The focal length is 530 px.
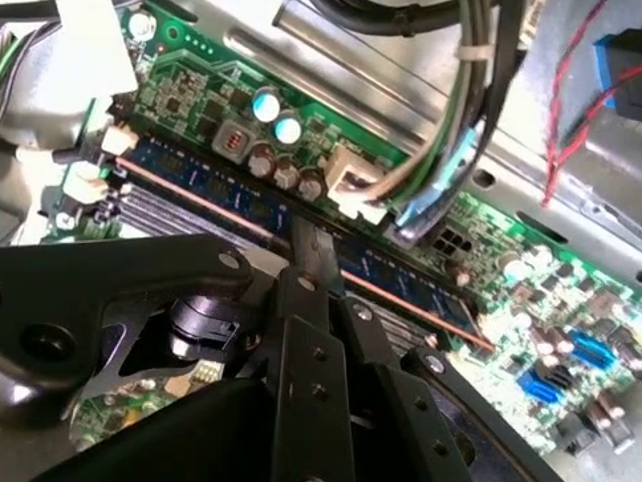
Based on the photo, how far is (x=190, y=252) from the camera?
107 millimetres

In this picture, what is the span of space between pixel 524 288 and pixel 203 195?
12.8 cm

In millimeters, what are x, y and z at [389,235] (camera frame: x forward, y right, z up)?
(171, 22, 2)

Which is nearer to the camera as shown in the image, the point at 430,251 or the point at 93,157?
the point at 93,157

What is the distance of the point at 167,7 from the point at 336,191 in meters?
0.075

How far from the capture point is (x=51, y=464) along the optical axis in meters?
0.061

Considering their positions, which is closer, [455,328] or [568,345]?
[455,328]

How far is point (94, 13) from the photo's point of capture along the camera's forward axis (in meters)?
0.127

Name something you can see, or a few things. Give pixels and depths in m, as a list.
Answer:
- ram (227, 198): 0.157 m
- green motherboard (520, 310): 0.210 m

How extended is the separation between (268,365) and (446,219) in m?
0.121

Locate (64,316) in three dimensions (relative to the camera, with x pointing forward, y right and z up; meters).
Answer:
(0.072, -0.037, -0.011)

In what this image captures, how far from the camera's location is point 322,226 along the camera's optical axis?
17.8 centimetres

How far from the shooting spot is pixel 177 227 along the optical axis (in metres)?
0.180

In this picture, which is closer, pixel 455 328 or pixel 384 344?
pixel 384 344

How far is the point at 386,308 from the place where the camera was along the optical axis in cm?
18.3

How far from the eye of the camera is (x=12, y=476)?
5.8 centimetres

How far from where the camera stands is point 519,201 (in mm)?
202

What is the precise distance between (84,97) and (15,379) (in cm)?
13.6
